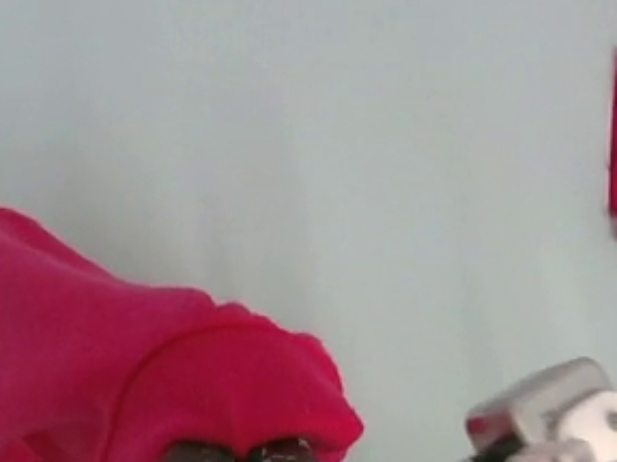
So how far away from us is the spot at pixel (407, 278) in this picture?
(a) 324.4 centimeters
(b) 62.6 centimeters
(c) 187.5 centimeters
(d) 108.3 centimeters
(b)
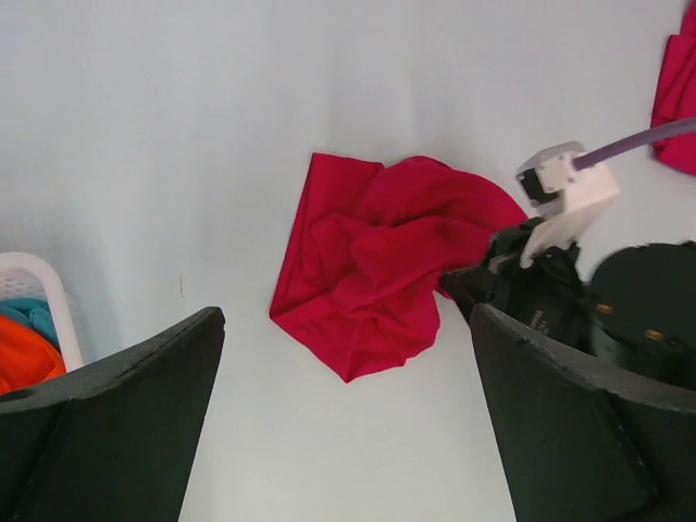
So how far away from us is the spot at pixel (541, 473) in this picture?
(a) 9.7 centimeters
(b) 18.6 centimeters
(a)
